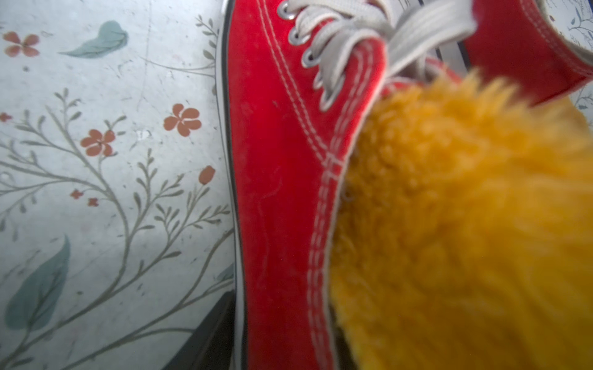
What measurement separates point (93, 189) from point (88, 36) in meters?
0.07

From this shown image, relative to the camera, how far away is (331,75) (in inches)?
2.45

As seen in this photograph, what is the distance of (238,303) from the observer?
9.3 cm

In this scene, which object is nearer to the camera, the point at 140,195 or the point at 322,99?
the point at 322,99

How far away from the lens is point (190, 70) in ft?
0.37

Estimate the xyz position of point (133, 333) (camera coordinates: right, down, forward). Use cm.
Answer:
(-6.7, 5.8, 8.6)

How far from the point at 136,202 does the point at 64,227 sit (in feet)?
0.09

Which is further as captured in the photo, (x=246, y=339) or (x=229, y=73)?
(x=229, y=73)

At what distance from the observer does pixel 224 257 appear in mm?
102

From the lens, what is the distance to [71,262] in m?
0.08

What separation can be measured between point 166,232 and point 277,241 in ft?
0.19

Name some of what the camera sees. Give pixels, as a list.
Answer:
- fuzzy orange insole [465, 224]

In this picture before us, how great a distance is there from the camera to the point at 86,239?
8.6 centimetres

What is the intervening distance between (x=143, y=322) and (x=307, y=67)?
0.384 feet

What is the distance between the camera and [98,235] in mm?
88

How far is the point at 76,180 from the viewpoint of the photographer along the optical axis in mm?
88

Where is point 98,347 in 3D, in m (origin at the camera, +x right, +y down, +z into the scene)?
(-0.078, 0.060, 0.082)
